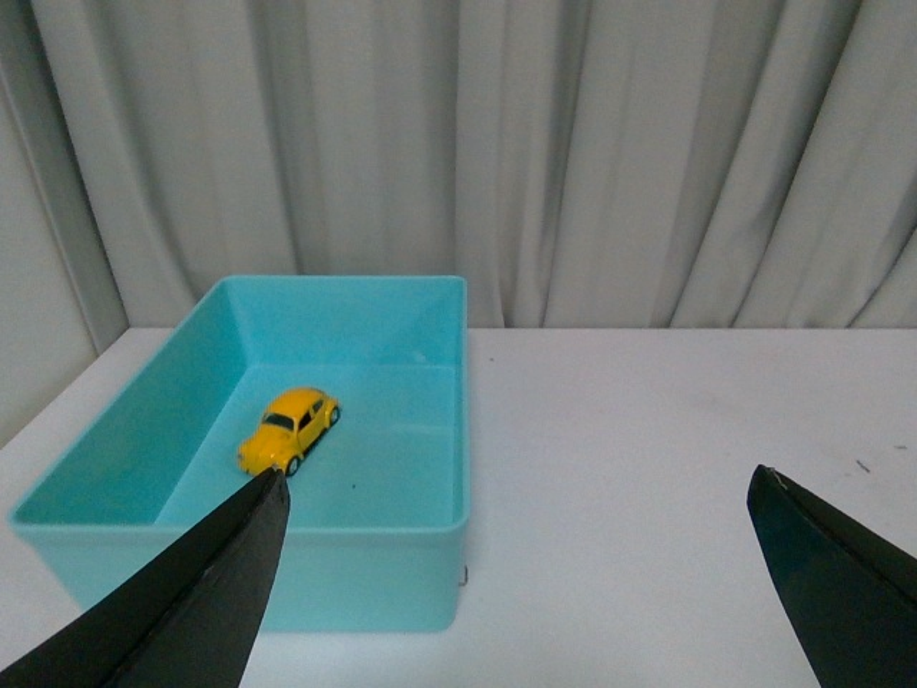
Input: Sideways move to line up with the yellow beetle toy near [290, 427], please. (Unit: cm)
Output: Left 14.1 cm.
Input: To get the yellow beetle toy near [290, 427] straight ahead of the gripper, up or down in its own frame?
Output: Down.
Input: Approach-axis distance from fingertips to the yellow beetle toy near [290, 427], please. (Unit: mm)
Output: Approx. 283 mm.
